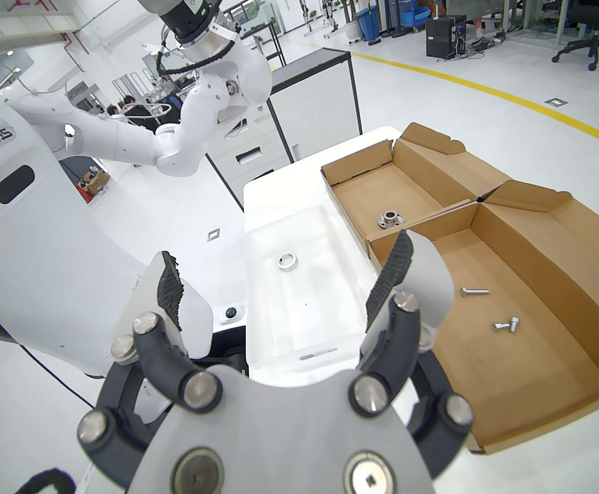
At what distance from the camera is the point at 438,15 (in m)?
2.879

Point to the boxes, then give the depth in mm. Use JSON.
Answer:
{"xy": [515, 261], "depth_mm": 341}

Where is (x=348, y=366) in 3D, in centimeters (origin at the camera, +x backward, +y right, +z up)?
(-35.6, 9.6, -20.9)

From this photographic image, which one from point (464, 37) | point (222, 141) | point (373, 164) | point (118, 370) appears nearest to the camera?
point (118, 370)

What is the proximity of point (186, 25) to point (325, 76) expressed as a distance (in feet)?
2.636

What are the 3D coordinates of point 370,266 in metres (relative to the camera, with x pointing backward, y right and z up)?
(-0.458, 0.165, -0.059)

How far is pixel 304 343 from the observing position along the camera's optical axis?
0.406 meters

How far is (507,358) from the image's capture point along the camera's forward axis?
28.3 cm

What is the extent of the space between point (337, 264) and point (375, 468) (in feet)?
1.503

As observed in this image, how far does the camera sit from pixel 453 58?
274.6 cm

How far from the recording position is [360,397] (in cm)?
5.3

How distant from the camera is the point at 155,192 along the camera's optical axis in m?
3.401

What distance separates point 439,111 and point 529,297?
241.3 centimetres

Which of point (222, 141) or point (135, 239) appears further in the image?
point (135, 239)

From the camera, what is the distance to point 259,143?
107.3 cm

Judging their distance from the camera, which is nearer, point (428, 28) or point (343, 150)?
point (343, 150)

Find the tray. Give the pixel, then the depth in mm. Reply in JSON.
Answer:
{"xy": [318, 326], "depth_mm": 418}

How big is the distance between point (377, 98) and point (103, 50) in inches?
249.46

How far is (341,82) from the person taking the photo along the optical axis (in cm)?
92.4
